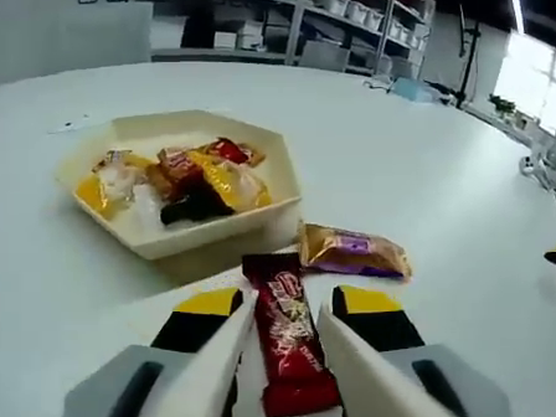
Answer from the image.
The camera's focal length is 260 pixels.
Q1. Which is closer to the camera if you compare the cream six-sided tray located at <255, 212> and the red snack bar located at <287, 334>?
A1. The red snack bar, I think.

Q2. Can you tell how far the point at <168, 88> is from the camera, in cm?
A2. 47.2 centimetres or so.

Q3. What depth does the camera see the purple-and-gold packet located at <354, 250> at, in cm?
A3. The purple-and-gold packet located at <354, 250> sits about 17.0 centimetres away.

Q4. Range to the point at <410, 62>, in cm?
A4. About 245.7 centimetres.

Q5. Relative to the camera, is the point at <255, 40> farther off than the point at <470, 356>?
A5. Yes.

Q6. Length of the straight line joining the purple-and-gold packet located at <354, 250> and the cream six-sided tray located at <255, 212>, in cm?
A6. They're about 7.1 centimetres apart.

